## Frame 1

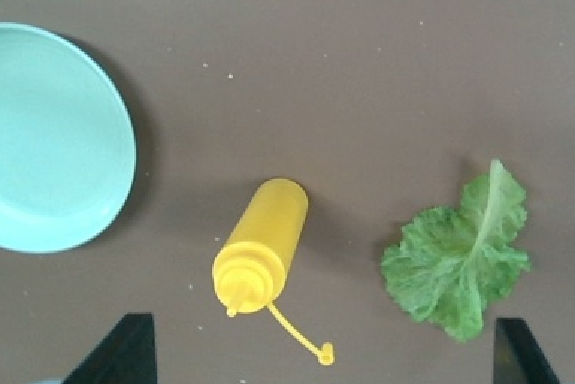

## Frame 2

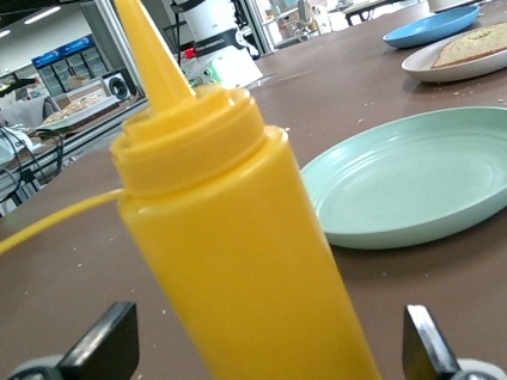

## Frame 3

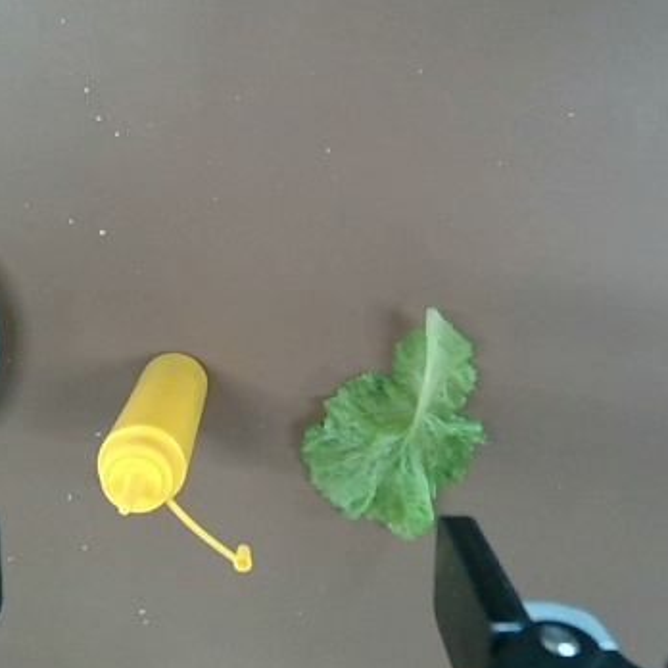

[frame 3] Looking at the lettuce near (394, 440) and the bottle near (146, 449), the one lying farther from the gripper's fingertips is the lettuce.
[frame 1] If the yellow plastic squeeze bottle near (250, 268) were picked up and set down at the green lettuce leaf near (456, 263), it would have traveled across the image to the right.
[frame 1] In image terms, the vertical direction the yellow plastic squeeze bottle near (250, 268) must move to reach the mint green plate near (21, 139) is up.
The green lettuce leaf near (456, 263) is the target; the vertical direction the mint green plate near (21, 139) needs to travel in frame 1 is down.
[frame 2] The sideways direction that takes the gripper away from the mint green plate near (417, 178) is left.
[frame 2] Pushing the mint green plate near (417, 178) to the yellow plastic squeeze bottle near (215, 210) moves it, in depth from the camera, closer
